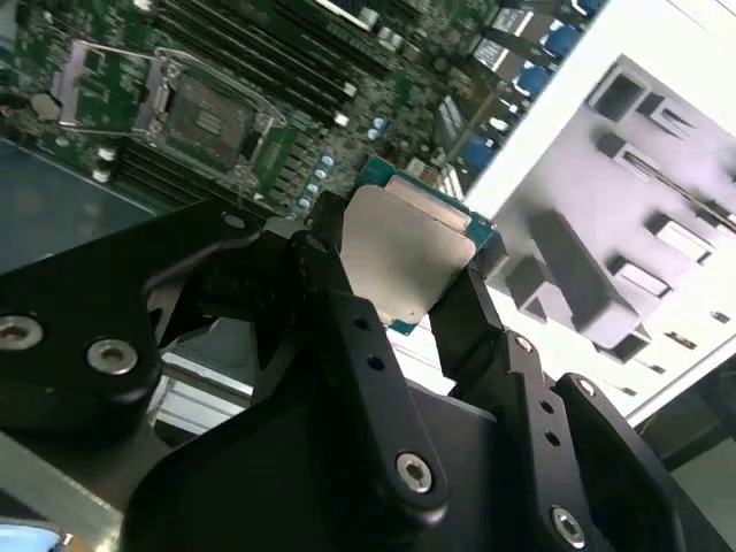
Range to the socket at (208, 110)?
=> It's about 34 centimeters away.
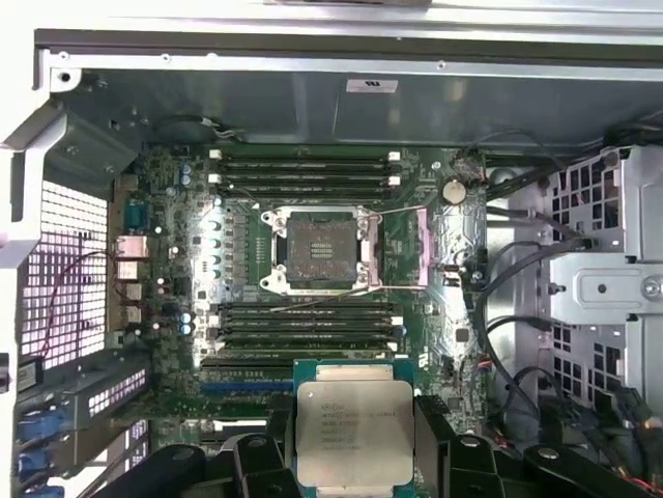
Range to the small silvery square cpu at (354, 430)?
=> It's about 15 centimeters away.
